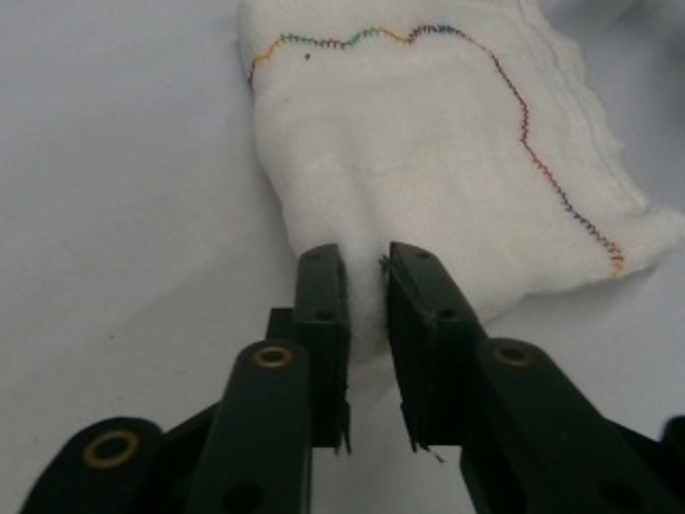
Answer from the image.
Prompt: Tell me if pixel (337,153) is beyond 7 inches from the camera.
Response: no

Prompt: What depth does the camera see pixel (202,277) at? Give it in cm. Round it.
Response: around 13 centimeters

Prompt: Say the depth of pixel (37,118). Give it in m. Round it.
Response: around 0.14 meters

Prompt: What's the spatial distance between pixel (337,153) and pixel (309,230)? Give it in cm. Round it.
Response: around 3 centimeters

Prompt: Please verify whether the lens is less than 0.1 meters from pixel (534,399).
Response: yes

